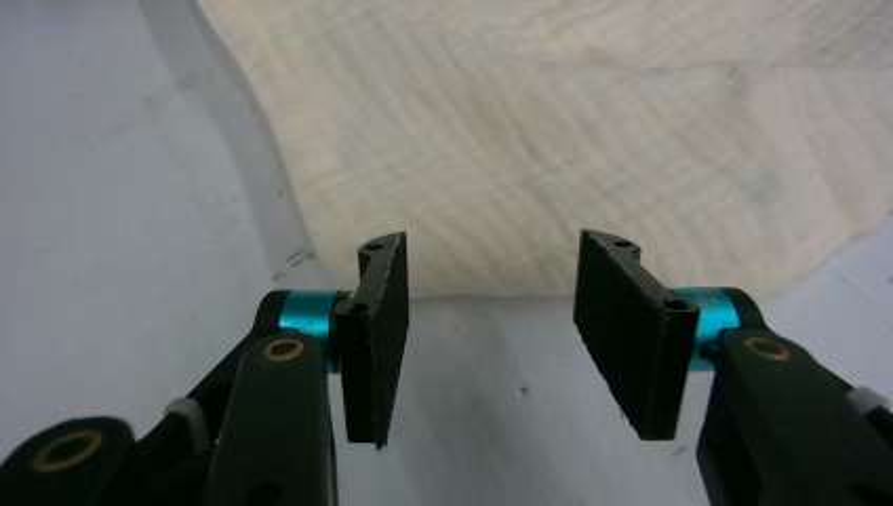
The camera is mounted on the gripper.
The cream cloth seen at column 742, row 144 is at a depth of 0.159 m.
